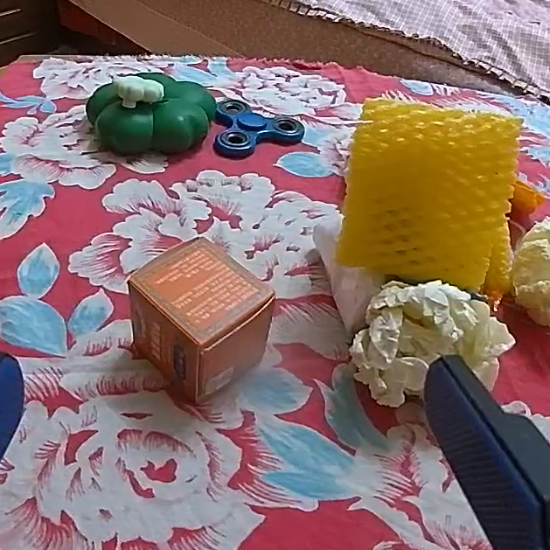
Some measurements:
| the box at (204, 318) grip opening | 6.5 centimetres |
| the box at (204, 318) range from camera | 20.8 centimetres |
